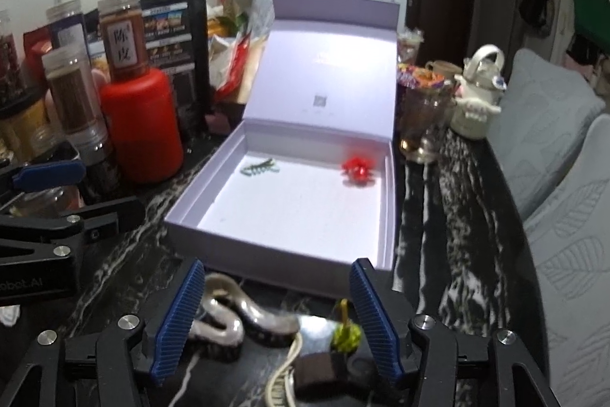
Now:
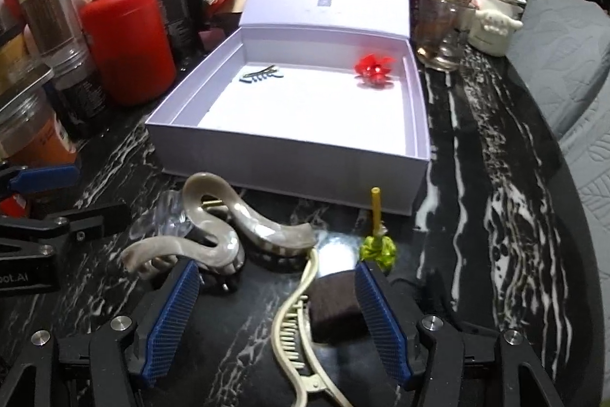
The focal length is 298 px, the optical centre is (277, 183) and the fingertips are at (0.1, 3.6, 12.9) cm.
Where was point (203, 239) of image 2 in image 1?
[214, 322]
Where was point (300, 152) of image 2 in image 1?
[289, 258]
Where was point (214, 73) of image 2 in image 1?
[219, 168]
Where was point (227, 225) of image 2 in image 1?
[231, 312]
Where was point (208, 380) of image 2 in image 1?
out of view
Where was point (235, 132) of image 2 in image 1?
[239, 239]
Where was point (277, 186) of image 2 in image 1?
[270, 278]
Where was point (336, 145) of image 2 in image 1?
[317, 256]
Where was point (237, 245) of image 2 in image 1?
[239, 327]
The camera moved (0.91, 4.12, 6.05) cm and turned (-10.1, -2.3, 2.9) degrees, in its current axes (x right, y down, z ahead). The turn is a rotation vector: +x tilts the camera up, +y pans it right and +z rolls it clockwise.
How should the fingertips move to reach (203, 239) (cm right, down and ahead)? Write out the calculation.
In image 1: (214, 322)
Lens distortion: too large to triangulate
Depth by eye ≈ 18.4 cm
Right of the camera ≈ -4.7 cm
Down from the camera ≈ 3.6 cm
From the fingertips = (right, down, depth) - fingertips = (-4.7, 3.6, 18.4) - (0.1, 3.6, 12.9) = (-4.8, 0.0, 5.5) cm
Between the fingers? no
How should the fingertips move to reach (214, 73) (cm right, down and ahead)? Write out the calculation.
In image 1: (219, 168)
Lens distortion: too large to triangulate
Depth by eye ≈ 31.7 cm
Right of the camera ≈ -7.1 cm
Down from the camera ≈ -12.6 cm
From the fingertips = (right, down, depth) - fingertips = (-7.1, -12.6, 31.7) - (0.1, 3.6, 12.9) = (-7.2, -16.2, 18.8) cm
Between the fingers? no
